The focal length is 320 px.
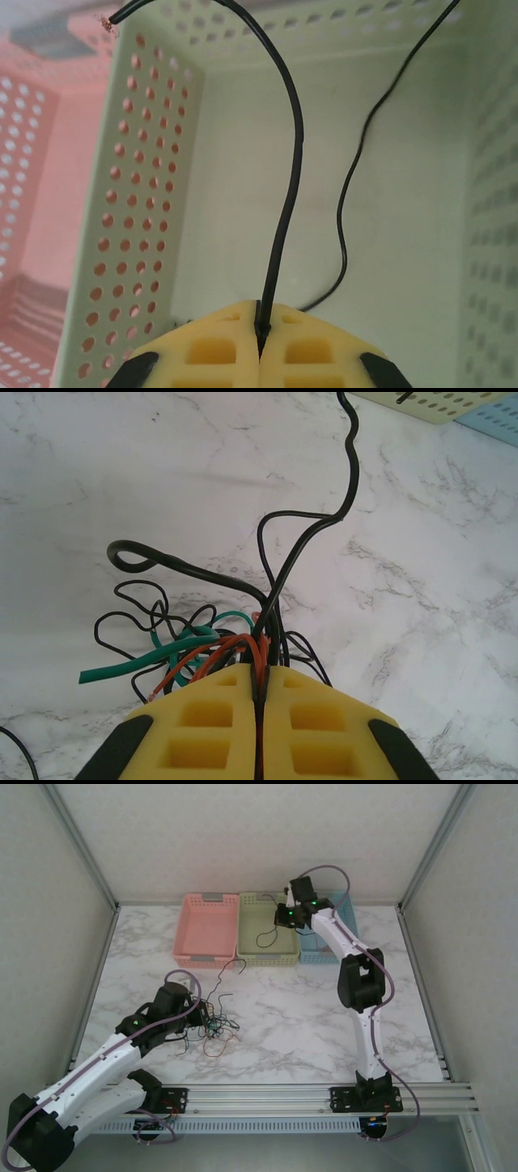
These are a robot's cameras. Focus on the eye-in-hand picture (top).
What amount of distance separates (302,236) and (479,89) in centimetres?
12.7

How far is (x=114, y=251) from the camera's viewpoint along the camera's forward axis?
0.663ft

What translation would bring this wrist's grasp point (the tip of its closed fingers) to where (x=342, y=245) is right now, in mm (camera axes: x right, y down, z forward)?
(51, -5, 104)

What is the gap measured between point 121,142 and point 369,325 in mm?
187

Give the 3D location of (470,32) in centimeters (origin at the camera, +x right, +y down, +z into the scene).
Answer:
(11.4, -8.9, 17.1)

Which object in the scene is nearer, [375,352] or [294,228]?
[375,352]

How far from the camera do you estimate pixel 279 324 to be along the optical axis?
0.076 m

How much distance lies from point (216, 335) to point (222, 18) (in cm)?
19.6

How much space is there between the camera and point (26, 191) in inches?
13.37

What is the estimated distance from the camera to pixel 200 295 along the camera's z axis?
23.8 centimetres

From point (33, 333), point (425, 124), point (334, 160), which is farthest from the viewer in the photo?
point (33, 333)

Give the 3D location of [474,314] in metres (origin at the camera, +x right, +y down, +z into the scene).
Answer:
(0.098, 0.054, 0.144)

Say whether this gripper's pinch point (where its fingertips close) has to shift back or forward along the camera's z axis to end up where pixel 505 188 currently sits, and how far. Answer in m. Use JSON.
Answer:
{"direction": "forward", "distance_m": 0.031}

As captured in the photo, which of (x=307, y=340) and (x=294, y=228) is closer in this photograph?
(x=307, y=340)

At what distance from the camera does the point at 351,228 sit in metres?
0.197

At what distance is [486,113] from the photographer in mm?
152

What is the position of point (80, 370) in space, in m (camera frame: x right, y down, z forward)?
(-0.105, 0.103, 0.186)

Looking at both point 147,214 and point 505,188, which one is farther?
point 147,214

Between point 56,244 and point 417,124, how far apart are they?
34.1 cm

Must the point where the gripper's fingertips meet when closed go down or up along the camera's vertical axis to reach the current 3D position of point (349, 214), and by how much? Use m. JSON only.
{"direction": "up", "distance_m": 0.024}

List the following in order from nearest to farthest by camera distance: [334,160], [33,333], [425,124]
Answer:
1. [425,124]
2. [334,160]
3. [33,333]

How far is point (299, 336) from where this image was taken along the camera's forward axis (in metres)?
0.071

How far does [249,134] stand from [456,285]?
162 mm

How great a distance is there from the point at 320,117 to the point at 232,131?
6.9 cm

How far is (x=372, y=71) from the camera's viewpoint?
20.4 centimetres

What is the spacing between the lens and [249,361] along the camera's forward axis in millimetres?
61

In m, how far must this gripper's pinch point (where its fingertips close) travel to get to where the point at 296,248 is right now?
0.120
